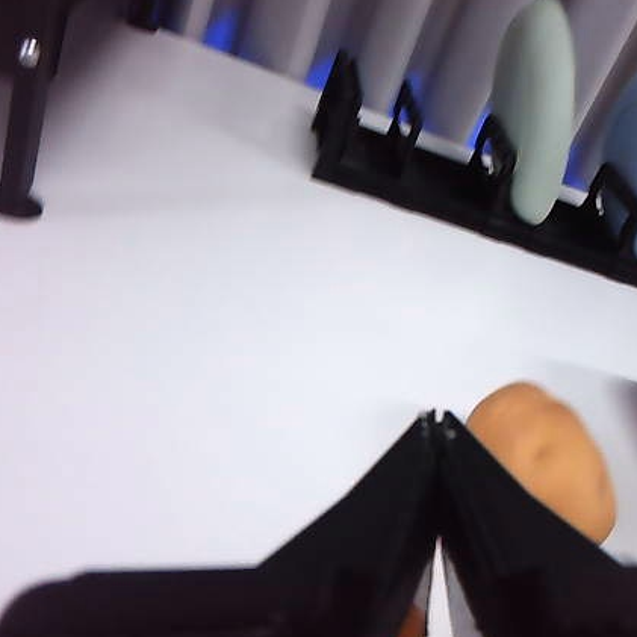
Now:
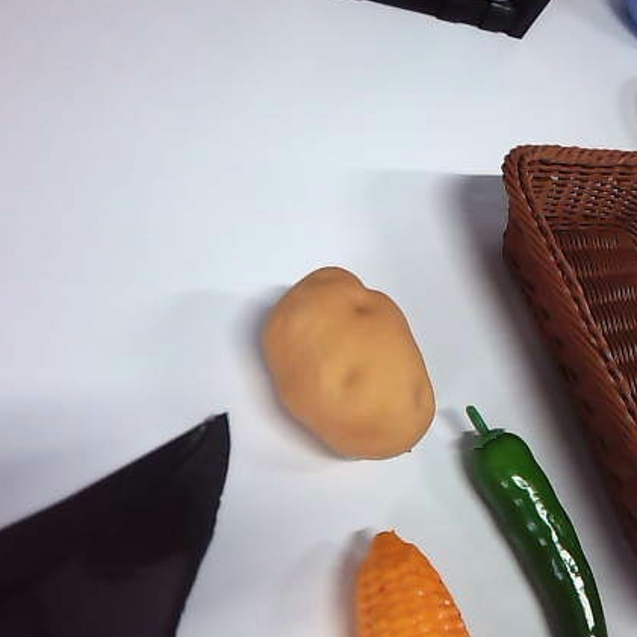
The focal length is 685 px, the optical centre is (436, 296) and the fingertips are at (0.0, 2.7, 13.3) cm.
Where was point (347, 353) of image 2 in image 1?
[539, 433]
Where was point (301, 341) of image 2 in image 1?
[499, 421]
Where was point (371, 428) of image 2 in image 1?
[558, 501]
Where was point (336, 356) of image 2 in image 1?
[529, 433]
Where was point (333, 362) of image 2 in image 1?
[526, 438]
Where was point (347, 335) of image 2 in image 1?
[538, 418]
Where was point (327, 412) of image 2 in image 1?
[522, 474]
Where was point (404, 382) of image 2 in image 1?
[589, 468]
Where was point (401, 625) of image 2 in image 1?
out of view
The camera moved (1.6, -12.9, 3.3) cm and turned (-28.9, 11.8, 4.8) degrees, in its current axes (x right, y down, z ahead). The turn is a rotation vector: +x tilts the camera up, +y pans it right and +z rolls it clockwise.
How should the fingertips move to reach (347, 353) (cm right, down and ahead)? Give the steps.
Match in image 1: (539, 433)
Lens distortion: small
Without the rotation = (539, 433) rotated by (28.9, -11.8, -4.8) degrees = (391, 75)
Shift in y = 75 - 353 = -278 px
Pixels from centre = 75 - 296 = -221 px
Depth = (focal length · move down - pixels from centre · move ahead) / shift = (685 · (-12.9) - (-221) · 3.3) / (-278) = (-8836.5 - (-729.3)) / (-278) = -8107.2 / (-278) = 29.2 cm
Right of the camera = (x - centre x) · depth / focal length = (347 - 436) · 29.2 / 685 = -3.8 cm
Down from the camera = (y - centre y) · depth / focal length = (353 - 296) · 29.2 / 685 = 2.4 cm
Offset = (right, down, depth) - fingertips = (-3.8, 2.4, 29.2) - (0.0, 2.7, 13.3) = (-3.8, -0.3, 15.9) cm
Is that point where the fingertips would close? no
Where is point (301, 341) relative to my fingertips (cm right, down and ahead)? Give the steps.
Match in image 1: (499, 421)
Lens distortion: small
Without the rotation = (499, 421) rotated by (28.9, -11.8, -4.8) degrees = (350, 65)
Shift in y = 65 - 341 = -276 px
Pixels from centre = 65 - 296 = -231 px
Depth = (focal length · move down - pixels from centre · move ahead) / shift = (685 · (-12.9) - (-231) · 3.3) / (-276) = (-8836.5 - (-762.3)) / (-276) = -8074.2 / (-276) = 29.3 cm
Right of the camera = (x - centre x) · depth / focal length = (301 - 436) · 29.3 / 685 = -5.8 cm
Down from the camera = (y - centre y) · depth / focal length = (341 - 296) · 29.3 / 685 = 1.9 cm
Offset = (right, down, depth) - fingertips = (-5.8, 1.9, 29.3) - (0.0, 2.7, 13.3) = (-5.8, -0.8, 16.0) cm
Is that point where the fingertips would close? no
